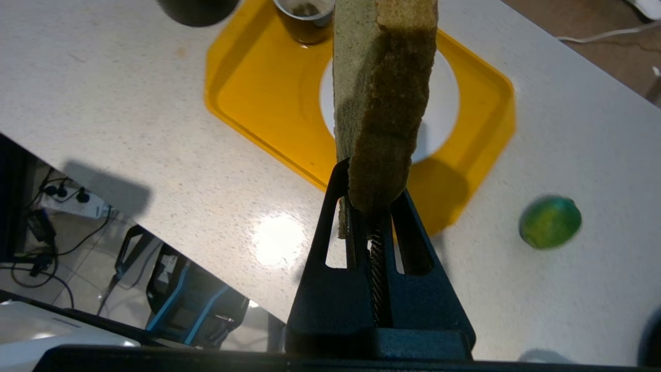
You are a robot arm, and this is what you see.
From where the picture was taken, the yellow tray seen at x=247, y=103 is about 503 mm away.
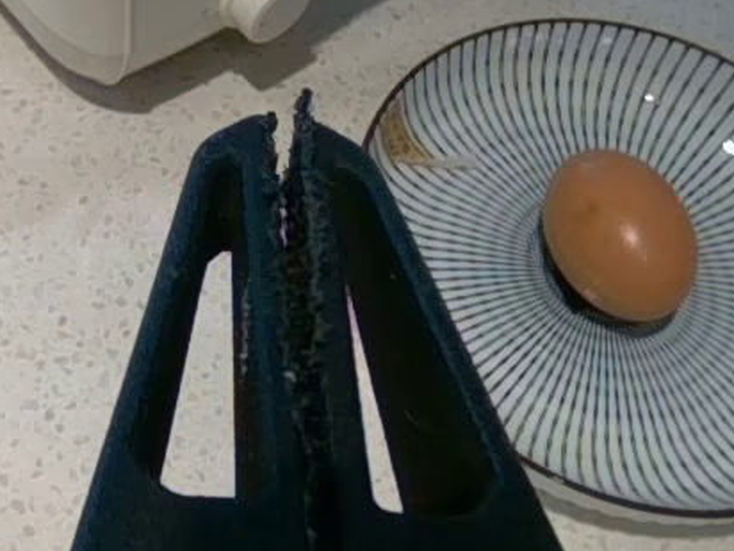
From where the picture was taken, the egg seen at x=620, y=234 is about 378 mm away.
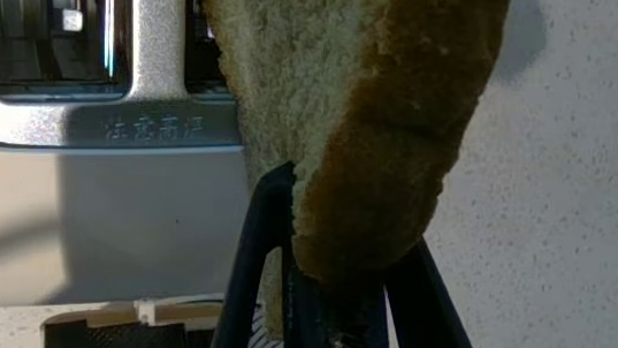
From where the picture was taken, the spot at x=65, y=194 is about 160 mm away.
